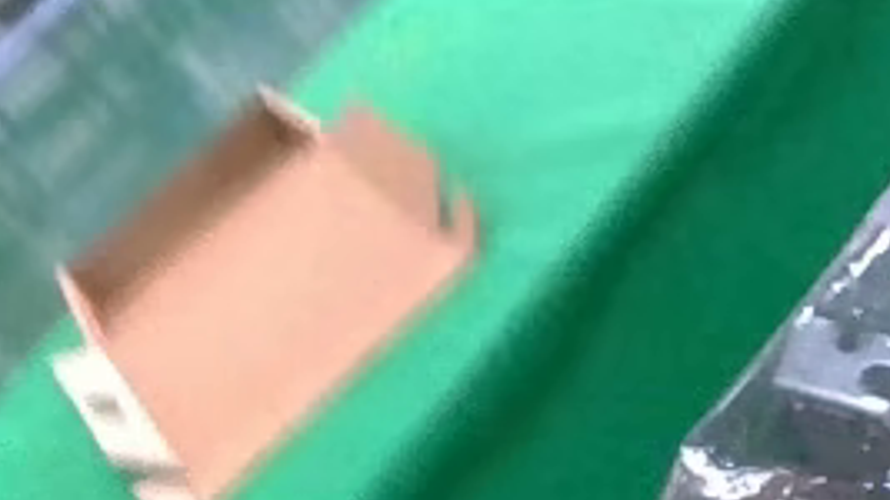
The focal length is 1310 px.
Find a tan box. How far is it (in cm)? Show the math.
Location: (291, 251)
Endpoints: (91, 432), (408, 137)
Apparent span = √((408 - 91)² + (432 - 137)²) = 433 px
Real span ≈ 29.7 cm
Depth = focal length · real span / apparent span = 1310 · 29.7 / 433 = 89.9 cm
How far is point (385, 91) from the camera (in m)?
1.12
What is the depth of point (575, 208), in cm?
81.2
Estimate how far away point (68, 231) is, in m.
4.26
